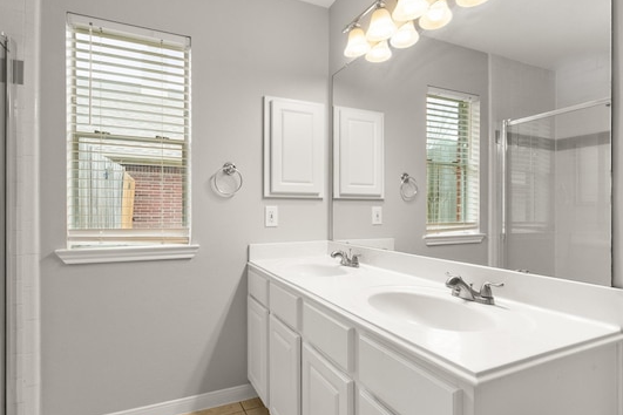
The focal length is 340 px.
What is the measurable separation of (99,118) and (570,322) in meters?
2.09

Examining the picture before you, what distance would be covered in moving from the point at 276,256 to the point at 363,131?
90cm

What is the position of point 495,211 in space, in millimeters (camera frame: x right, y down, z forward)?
(677, 15, 1269)

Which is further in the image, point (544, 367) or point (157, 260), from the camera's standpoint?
point (157, 260)

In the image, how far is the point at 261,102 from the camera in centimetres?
205

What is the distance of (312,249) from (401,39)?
127cm

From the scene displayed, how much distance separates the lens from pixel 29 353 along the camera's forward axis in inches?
61.0

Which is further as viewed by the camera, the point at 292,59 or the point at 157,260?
the point at 292,59

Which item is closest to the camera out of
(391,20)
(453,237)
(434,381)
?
(434,381)

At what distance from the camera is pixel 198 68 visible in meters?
1.90

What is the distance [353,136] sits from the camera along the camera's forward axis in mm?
2023

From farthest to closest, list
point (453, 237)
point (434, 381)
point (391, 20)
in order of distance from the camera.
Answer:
point (391, 20)
point (453, 237)
point (434, 381)

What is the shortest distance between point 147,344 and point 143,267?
0.41 m

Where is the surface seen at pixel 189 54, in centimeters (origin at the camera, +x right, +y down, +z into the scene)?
(-68, -86, 189)

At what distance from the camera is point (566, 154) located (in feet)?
3.44

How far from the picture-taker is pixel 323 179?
87.1 inches

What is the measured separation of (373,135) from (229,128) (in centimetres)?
83

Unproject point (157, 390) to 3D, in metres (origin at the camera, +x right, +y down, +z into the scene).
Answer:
(-0.83, 0.99, 1.82)

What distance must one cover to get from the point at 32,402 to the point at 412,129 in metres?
2.20

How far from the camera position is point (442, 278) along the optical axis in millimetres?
1425

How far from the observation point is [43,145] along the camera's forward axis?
5.21 feet

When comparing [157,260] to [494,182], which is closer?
[494,182]

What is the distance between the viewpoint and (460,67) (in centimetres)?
140
